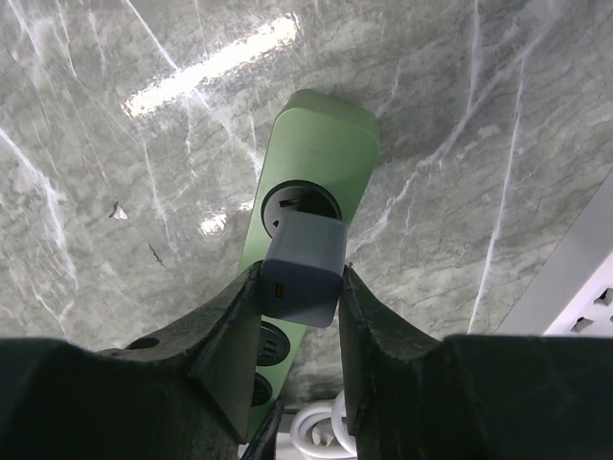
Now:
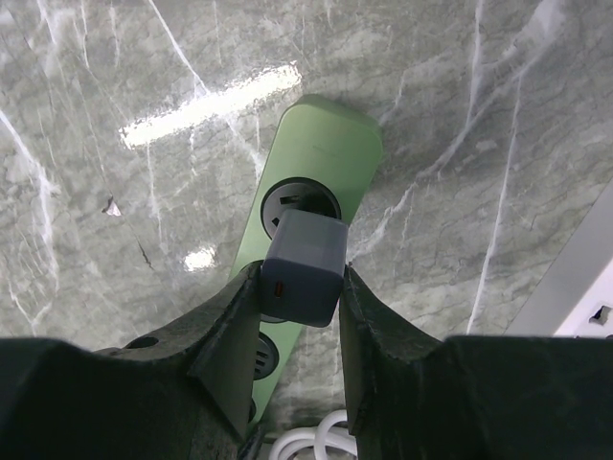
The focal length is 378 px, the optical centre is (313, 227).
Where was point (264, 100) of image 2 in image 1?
[257, 98]
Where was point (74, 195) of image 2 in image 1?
[80, 202]
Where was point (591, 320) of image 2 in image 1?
[596, 301]
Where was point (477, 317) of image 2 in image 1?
[484, 296]
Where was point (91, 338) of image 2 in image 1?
[115, 330]
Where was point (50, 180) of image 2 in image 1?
[55, 189]
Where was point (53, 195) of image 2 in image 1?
[60, 202]
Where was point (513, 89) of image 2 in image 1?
[516, 71]
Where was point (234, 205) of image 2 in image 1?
[236, 203]
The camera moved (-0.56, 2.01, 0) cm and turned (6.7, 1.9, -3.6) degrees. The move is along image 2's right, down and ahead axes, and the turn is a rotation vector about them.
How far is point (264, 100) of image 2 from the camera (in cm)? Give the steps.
Same point in image 1: (257, 98)
Lens distortion: small
With the camera's turn undone = (257, 98) rotated by (-6.7, -1.9, 3.6) degrees = (253, 142)
Parallax in y = 142 − 100 = 42 px
Pixels from centre = 142 − 227 = -85 px
Depth = (focal length × move down − pixels from centre × move ahead) ÷ parallax = (378 × 2.01 − (-85) × 0) ÷ 42 = (759.78 − 0) ÷ 42 = 759.78 ÷ 42 = 18.1 cm
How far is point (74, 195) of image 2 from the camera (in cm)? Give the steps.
Same point in image 1: (80, 202)
Lens distortion: small
With the camera's turn undone = (80, 202) rotated by (-6.7, -1.9, 3.6) degrees = (64, 231)
Parallax in y = 231 − 195 = 36 px
Pixels from centre = 231 − 227 = 4 px
Depth = (focal length × move down − pixels from centre × move ahead) ÷ parallax = (378 × 2.01 − 4 × 0) ÷ 36 = (759.78 − 0) ÷ 36 = 759.78 ÷ 36 = 21.1 cm
